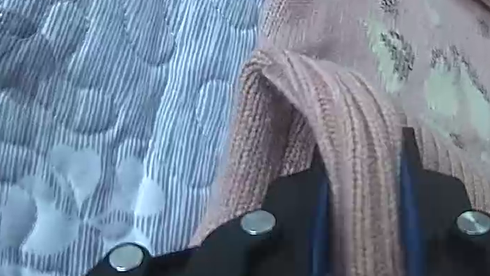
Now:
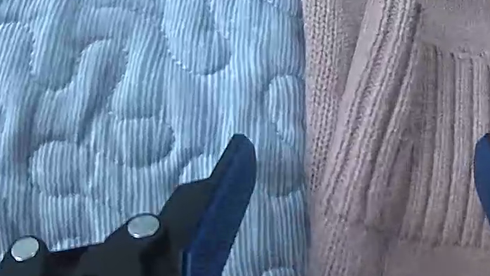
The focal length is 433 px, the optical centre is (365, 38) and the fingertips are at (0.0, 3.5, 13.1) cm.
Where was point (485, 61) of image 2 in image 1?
[404, 4]
